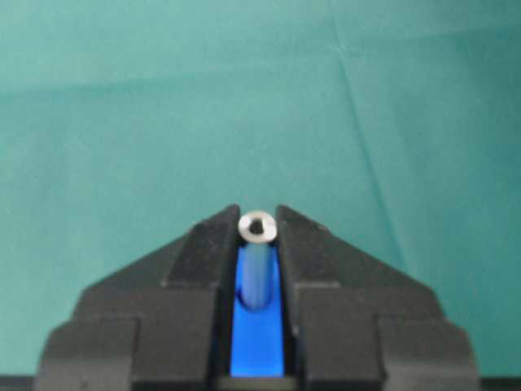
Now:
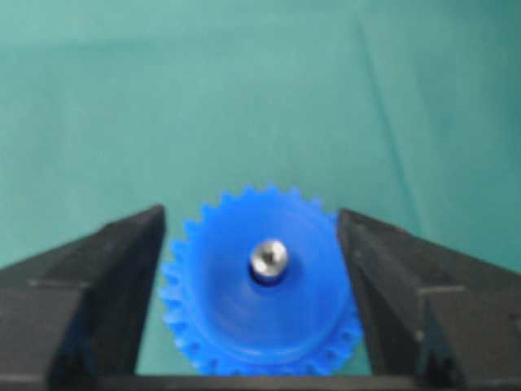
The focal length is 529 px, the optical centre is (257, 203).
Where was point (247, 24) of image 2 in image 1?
[237, 66]
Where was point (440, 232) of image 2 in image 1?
[420, 260]
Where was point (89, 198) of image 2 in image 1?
[91, 234]
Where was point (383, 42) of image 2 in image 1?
[364, 81]
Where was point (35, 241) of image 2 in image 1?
[40, 276]
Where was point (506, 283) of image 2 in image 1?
on the gripper
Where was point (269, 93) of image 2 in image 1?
[259, 131]
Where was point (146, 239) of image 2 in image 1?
on the gripper
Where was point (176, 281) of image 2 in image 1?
hidden
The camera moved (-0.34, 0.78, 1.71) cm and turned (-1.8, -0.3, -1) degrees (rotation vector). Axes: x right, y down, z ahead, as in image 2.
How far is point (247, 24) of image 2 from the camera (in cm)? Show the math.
Match in image 1: (237, 66)
Lens distortion: small
Corrected for the turn = (237, 66) rotated by (1.8, 0.3, 1) degrees = (242, 48)
Disparity in y = 48 - 24 = 24 px
Pixels from centre = 48 - 203 = -155 px
Depth = (focal length * move down - pixels from centre * move ahead) / disparity = (529 * 0.78 - (-155) * 1.71) / 24 = (412.62 - (-265.05)) / 24 = 677.67 / 24 = 28.2 cm
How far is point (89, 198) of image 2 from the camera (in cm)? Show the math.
Match in image 1: (91, 234)
Lens distortion: small
Corrected for the turn = (91, 234) rotated by (1.8, 0.3, 1) degrees = (94, 214)
Disparity in y = 214 - 198 = 16 px
Pixels from centre = 214 - 203 = 11 px
Depth = (focal length * move down - pixels from centre * move ahead) / disparity = (529 * 0.78 - 11 * 1.71) / 16 = (412.62 - 18.81) / 16 = 393.81 / 16 = 24.6 cm
